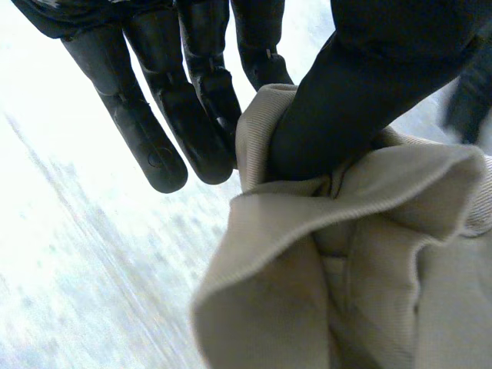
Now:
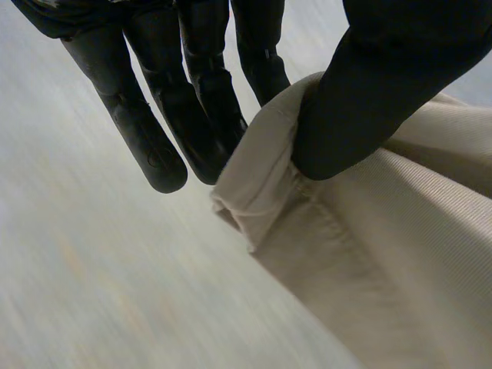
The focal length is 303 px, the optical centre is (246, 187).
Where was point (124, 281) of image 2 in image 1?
out of view
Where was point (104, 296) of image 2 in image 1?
out of view
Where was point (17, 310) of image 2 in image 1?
out of view
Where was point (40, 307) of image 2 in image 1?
out of view
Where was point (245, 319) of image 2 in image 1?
out of view
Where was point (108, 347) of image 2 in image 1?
out of view
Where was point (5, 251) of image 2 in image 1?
out of view
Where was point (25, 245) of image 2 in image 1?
out of view
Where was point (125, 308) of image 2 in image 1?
out of view
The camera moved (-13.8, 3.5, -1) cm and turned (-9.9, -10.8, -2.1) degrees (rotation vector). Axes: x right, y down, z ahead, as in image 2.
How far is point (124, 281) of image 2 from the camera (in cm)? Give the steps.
Same point in image 1: out of view, so can't triangulate
Depth ~ 54.2 cm
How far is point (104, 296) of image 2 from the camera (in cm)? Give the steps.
Same point in image 1: out of view, so can't triangulate
Depth ~ 53.1 cm
